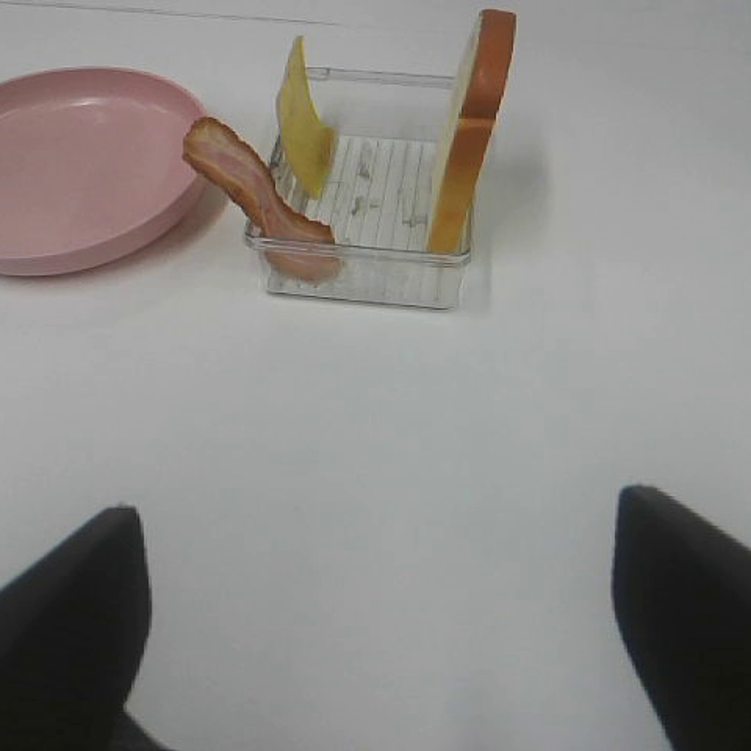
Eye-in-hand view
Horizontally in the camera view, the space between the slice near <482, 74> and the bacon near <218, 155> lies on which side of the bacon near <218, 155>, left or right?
right
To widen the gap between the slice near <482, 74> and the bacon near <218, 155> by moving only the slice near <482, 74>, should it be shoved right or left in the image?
right
